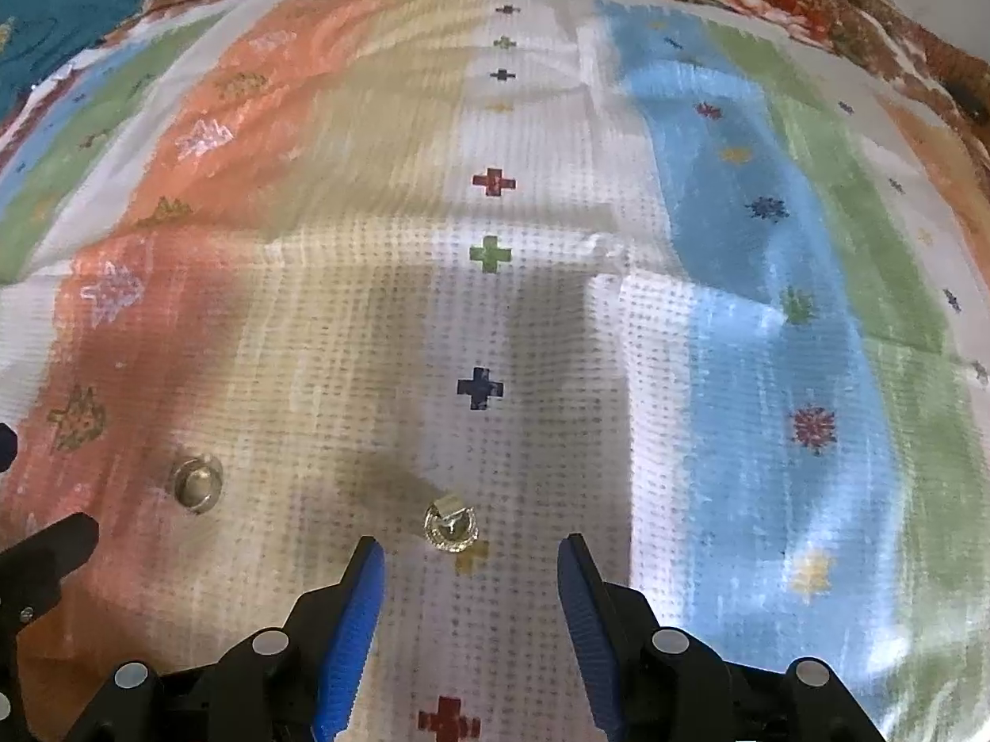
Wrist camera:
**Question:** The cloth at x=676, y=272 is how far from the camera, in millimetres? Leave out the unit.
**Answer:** 185

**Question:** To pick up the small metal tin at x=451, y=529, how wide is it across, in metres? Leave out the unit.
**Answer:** 0.019

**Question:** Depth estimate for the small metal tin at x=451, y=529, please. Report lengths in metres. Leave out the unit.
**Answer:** 0.159

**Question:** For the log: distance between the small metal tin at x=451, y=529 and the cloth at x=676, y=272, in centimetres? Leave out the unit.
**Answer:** 13.8

